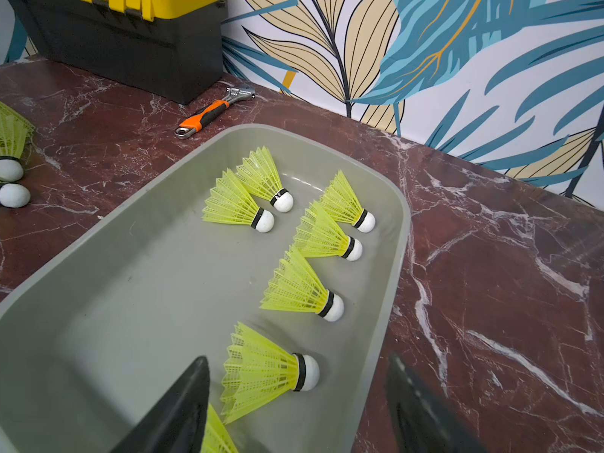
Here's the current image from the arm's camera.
The actual distance between the point at (271,266) and the point at (161,383) is close to fourteen centimetres.
Seen from the camera, of the point at (41,57) and the point at (271,266) the further one is the point at (41,57).
The z-distance from the camera to the point at (304,78) is fifty-four centimetres.
